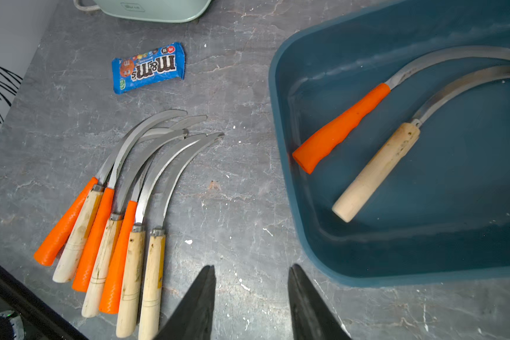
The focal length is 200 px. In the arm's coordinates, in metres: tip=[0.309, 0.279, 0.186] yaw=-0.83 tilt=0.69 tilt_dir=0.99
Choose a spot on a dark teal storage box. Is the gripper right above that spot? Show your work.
Dark teal storage box: pixel (432, 216)
Where the gripper would land: (278, 231)
Offset right in the picture ≈ 0.175 m
Offset up in the picture ≈ 0.021 m
Picture right, in the arm's axes = (cos(yaw), sin(yaw)) = (cos(-0.83), sin(-0.83)) = (0.675, -0.738)
Picture up, in the arm's axes = (-sin(yaw), cos(yaw)) = (0.738, 0.675)
Move = offset right · picture right + offset up · picture up = 0.175 · (0.675, -0.738) + 0.021 · (0.738, 0.675) = (0.134, -0.115) m
Goal = tip + move = (0.309, 0.279) + (0.134, -0.115) = (0.443, 0.164) m
Length of the move = √(0.134² + (-0.115)²) = 0.177 m
Lined up (within 0.02 m)? 0.177 ≥ 0.02, so no
